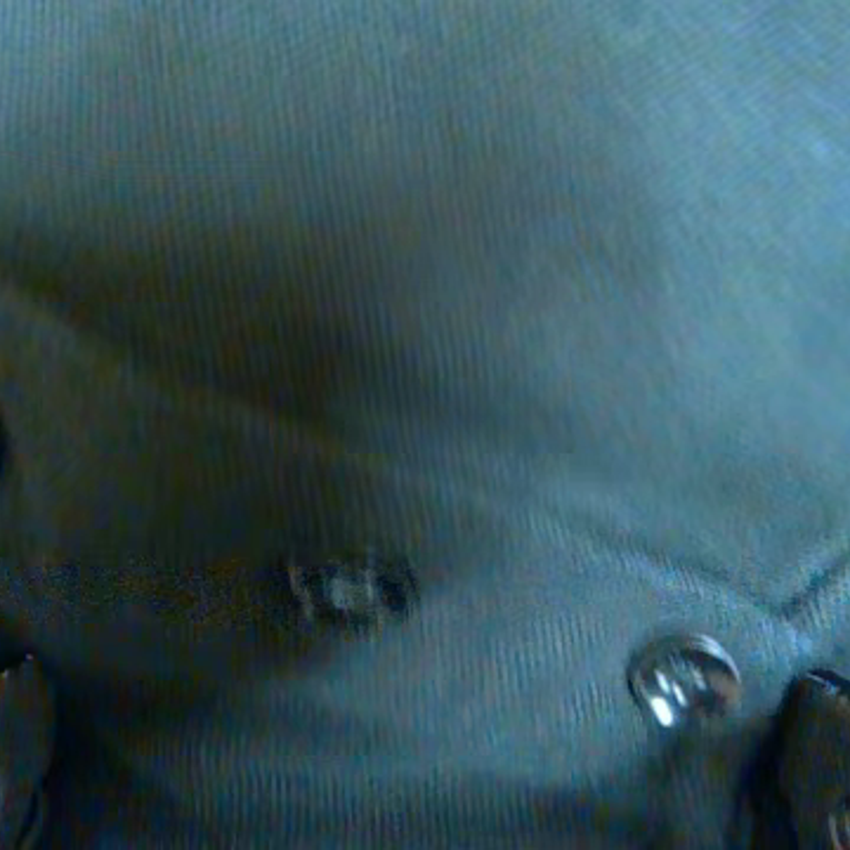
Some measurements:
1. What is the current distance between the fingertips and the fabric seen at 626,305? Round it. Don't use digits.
Five centimetres
